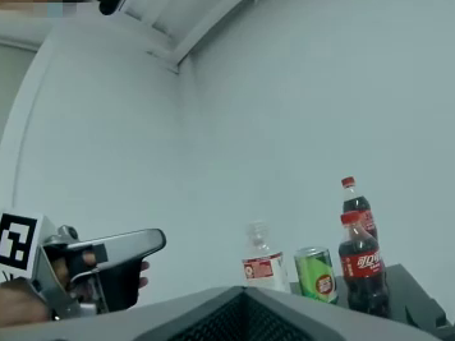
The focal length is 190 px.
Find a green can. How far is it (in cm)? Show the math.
Location: (315, 273)
Edge pixels: (298, 279), (334, 273)
Apparent span = sqrt((334 - 298)^2 + (279 - 273)^2) = 36 px
Real span ≈ 6.3 cm
Depth = focal length * real span / apparent span = 190 * 6.3 / 36 = 33.2 cm
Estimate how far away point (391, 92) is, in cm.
60.4
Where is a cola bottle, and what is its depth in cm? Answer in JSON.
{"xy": [361, 258], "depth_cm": 24.2}
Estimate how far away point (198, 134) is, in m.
1.215
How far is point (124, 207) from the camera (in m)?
0.839
